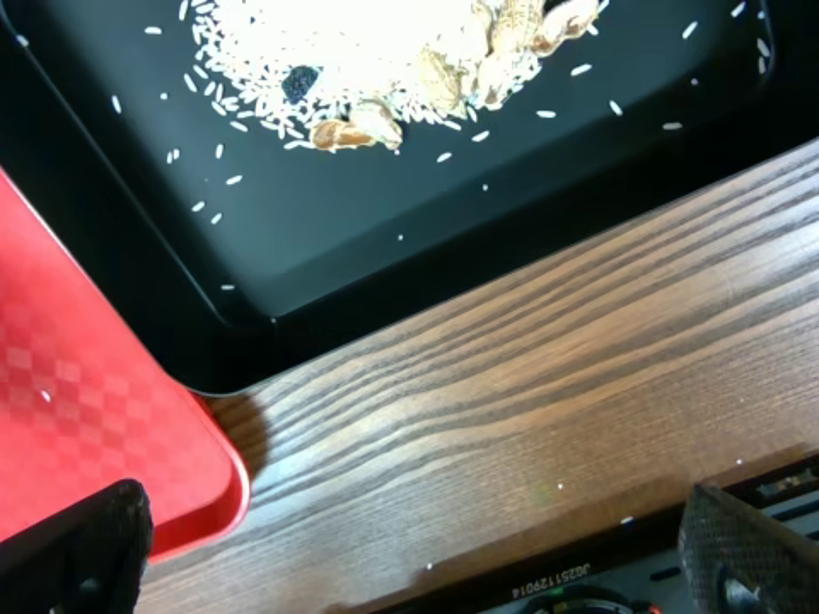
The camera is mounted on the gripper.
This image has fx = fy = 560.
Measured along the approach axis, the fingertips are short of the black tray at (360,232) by 15.4 centimetres.
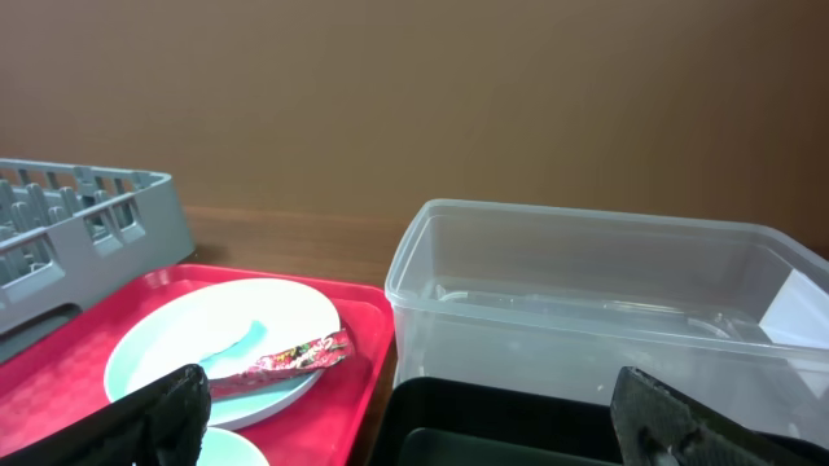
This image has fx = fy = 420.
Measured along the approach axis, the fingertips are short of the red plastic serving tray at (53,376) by 19.0 centimetres.
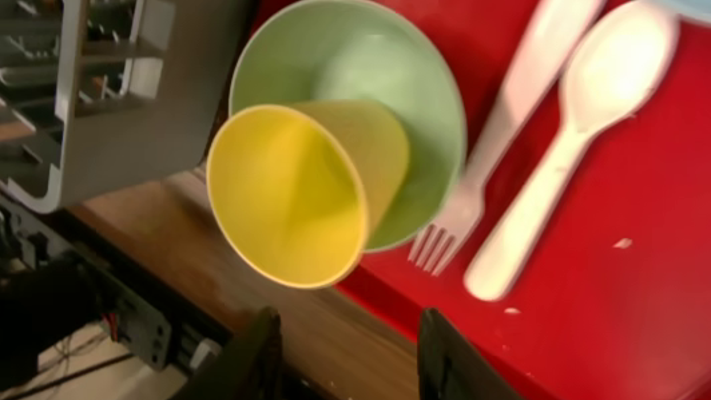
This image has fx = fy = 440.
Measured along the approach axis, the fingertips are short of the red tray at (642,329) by 8.8 centimetres.
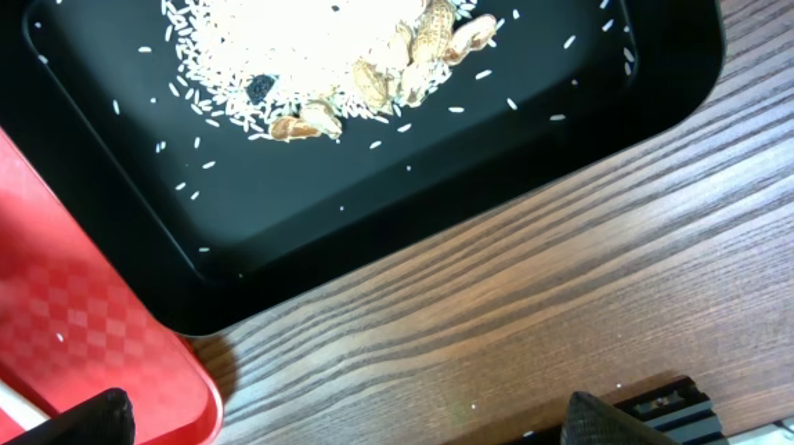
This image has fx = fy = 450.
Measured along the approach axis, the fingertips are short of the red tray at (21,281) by 16.6 centimetres.
